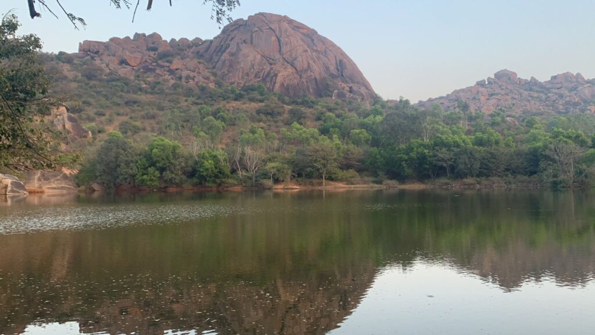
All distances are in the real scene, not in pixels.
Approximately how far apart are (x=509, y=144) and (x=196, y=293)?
61164 millimetres

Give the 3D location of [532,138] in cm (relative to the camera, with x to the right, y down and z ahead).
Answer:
(3261, -399, 6762)

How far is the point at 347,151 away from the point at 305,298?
55.0m

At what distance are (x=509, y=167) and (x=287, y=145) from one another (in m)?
31.0

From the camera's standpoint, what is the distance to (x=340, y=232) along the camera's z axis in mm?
21875

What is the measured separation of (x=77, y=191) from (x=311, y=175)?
29.6 meters

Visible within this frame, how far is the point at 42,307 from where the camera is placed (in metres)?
10.7

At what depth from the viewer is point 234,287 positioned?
40.2 feet

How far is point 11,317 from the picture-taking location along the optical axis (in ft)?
32.9

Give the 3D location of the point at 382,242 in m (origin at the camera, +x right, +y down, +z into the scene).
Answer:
(3.30, 2.92, 18.89)

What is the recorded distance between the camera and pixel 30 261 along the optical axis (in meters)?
15.8

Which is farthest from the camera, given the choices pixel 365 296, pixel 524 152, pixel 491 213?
pixel 524 152

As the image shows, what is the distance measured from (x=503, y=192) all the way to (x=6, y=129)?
4812 centimetres

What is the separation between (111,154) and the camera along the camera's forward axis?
58625 mm

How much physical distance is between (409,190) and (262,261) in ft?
143

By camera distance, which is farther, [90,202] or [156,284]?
[90,202]

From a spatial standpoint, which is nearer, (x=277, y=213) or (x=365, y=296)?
(x=365, y=296)

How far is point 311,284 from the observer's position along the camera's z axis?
41.2ft

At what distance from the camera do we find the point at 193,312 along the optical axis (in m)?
10.2

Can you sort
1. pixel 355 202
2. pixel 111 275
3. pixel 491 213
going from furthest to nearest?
pixel 355 202 > pixel 491 213 > pixel 111 275

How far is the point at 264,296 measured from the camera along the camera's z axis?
11.4m

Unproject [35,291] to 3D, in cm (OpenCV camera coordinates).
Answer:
(-650, 306, 1208)

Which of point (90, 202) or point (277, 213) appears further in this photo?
point (90, 202)
